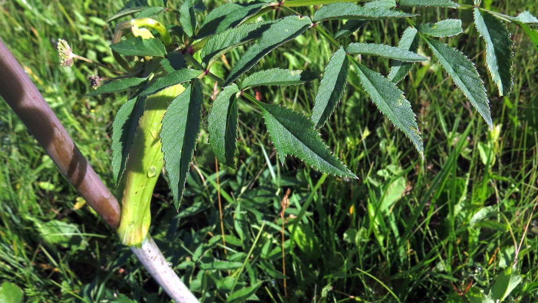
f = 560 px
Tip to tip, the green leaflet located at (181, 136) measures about 5.5 cm.
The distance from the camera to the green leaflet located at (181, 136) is 23.7 cm.
